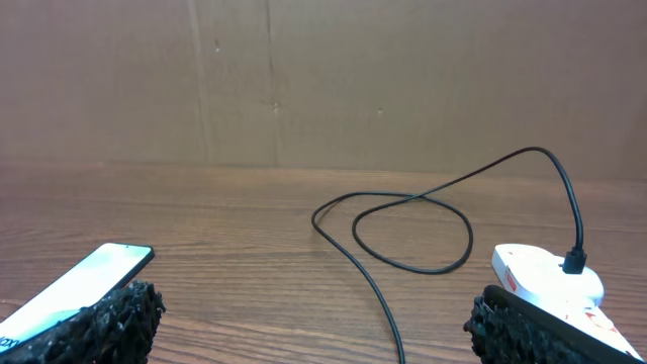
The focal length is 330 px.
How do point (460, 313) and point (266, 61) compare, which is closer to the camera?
point (460, 313)
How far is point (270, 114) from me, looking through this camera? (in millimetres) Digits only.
610
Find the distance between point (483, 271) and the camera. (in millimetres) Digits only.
367
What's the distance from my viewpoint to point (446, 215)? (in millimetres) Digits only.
472
